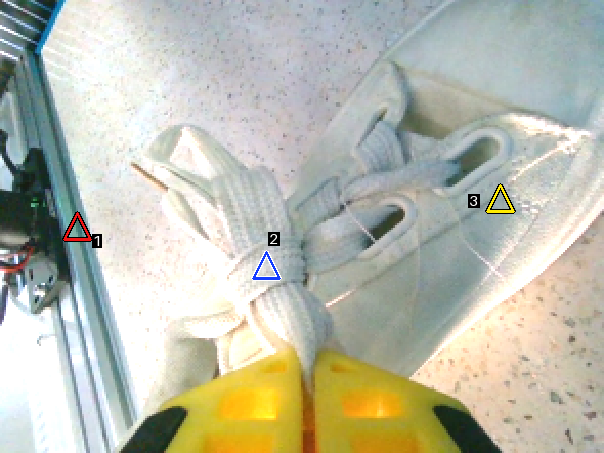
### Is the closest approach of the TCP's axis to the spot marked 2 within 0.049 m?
yep

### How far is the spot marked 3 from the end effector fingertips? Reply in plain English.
The separation between the fingertips and the spot marked 3 measures 0.069 m.

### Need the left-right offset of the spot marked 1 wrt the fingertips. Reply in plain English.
Measured left/right from the fingertips, the spot marked 1 sits 0.225 m left.

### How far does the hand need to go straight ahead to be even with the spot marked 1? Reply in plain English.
The forward distance from the fingertips along the gripper's pointing direction to the spot marked 1 is 0.257 m.

